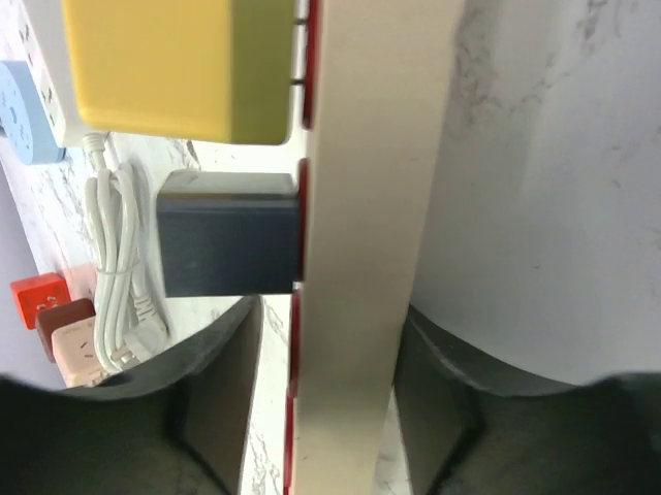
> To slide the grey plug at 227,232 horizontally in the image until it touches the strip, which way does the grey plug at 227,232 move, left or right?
Right
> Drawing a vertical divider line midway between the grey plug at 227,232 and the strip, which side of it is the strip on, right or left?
Right
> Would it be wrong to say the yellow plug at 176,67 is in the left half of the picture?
No
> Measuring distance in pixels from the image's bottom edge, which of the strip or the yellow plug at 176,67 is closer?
The strip
